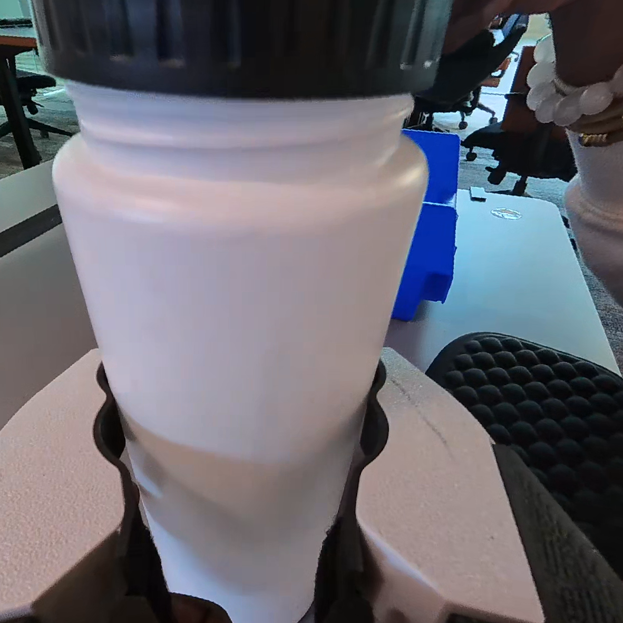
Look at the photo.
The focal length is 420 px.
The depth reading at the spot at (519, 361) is 12.5 in.
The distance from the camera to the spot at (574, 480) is 9.3 in.
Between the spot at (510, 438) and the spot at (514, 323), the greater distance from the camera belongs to the spot at (514, 323).
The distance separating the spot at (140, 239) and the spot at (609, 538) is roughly 10.0 in.
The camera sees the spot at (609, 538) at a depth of 8.4 in.
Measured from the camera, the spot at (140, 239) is 2.6 in away.
